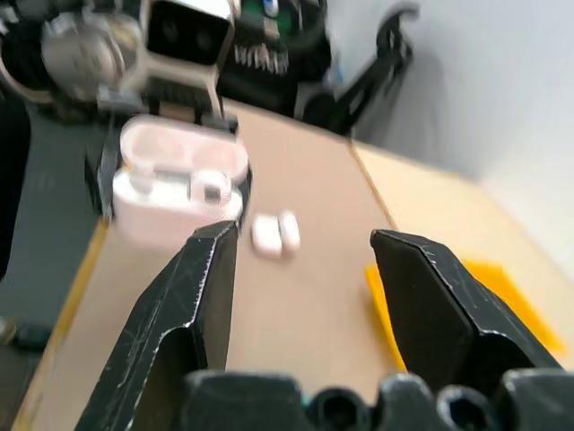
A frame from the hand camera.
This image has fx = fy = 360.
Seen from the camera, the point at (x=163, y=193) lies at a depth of 0.14 meters.
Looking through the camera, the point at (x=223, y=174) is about 0.15 meters away.
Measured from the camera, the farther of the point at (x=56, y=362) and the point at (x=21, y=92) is the point at (x=21, y=92).
